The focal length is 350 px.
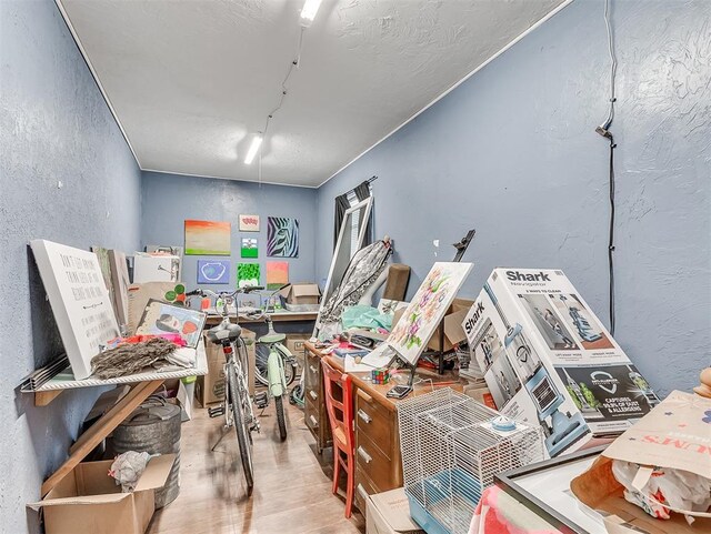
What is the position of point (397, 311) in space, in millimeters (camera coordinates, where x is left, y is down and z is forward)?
(-315, 335, 2635)

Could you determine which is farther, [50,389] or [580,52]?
[580,52]

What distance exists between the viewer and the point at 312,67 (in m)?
2.29

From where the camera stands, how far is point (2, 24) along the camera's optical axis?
3.89ft

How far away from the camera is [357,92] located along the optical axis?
2625 millimetres

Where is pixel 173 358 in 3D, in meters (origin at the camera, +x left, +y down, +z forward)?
(0.87, 0.44, 1.67)

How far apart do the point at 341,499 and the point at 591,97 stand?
2584 millimetres

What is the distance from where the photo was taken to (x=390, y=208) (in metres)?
3.35

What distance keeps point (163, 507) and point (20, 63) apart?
91.6 inches

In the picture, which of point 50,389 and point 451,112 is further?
point 451,112

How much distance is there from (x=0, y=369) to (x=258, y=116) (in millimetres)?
2496

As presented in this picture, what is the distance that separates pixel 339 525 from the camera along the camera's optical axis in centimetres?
192

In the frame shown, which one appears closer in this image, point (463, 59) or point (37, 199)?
point (37, 199)

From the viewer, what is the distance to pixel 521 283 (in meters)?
1.47

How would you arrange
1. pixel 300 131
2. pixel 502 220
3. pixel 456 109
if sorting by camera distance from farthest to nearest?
pixel 300 131
pixel 456 109
pixel 502 220

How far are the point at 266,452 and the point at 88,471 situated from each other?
3.98 ft

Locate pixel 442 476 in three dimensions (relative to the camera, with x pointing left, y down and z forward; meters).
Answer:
(-0.29, 0.70, 1.17)

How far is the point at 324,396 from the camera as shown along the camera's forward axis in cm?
246

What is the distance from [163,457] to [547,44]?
120 inches

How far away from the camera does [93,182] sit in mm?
2348

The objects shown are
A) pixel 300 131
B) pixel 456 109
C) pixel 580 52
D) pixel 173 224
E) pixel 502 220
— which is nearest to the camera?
pixel 580 52

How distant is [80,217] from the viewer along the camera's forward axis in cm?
206

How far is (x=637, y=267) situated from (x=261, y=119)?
290cm
